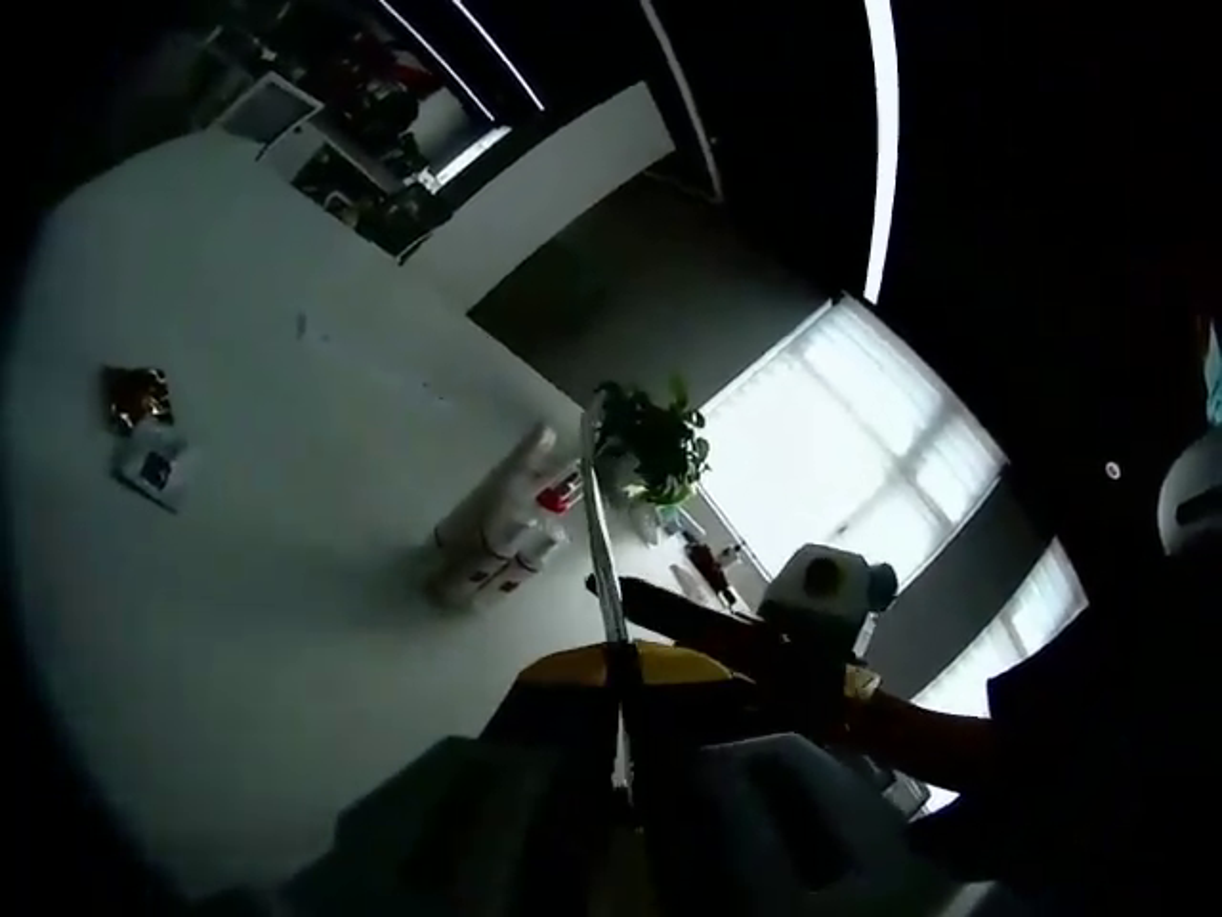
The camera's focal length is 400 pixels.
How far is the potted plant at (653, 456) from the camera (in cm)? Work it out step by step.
Real span: about 30.8 cm
Edges: (649, 398), (658, 505)
Apparent span = sqrt((658 - 649)^2 + (505 - 398)^2) = 107 px
Depth = focal length * real span / apparent span = 400 * 30.8 / 107 = 115.1 cm
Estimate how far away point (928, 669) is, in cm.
164.3
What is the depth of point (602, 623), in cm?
54.2
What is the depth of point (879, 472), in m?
2.168
